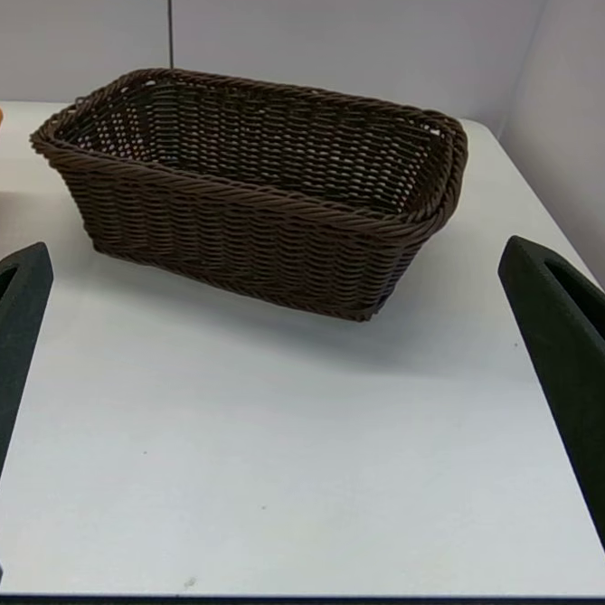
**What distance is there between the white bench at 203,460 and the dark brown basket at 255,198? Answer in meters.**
They're about 0.148 m apart.

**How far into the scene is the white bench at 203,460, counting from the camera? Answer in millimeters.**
About 303 mm from the camera.

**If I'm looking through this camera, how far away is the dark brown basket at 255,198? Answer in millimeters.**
It's about 337 mm away.

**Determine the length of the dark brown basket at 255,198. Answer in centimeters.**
It's about 26.6 cm long.

